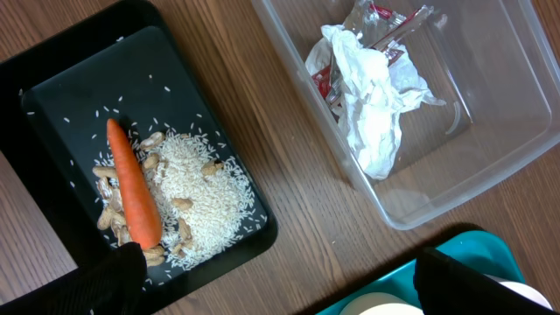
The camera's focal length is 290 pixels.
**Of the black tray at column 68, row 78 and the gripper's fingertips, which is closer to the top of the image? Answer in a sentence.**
The black tray at column 68, row 78 is nearer the top of the image than the gripper's fingertips.

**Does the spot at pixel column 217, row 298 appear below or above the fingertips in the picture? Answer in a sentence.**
The spot at pixel column 217, row 298 appears below the fingertips in the picture.

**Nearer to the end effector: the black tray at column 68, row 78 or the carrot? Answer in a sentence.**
Of the black tray and the carrot, the fingertips are closer to the carrot.

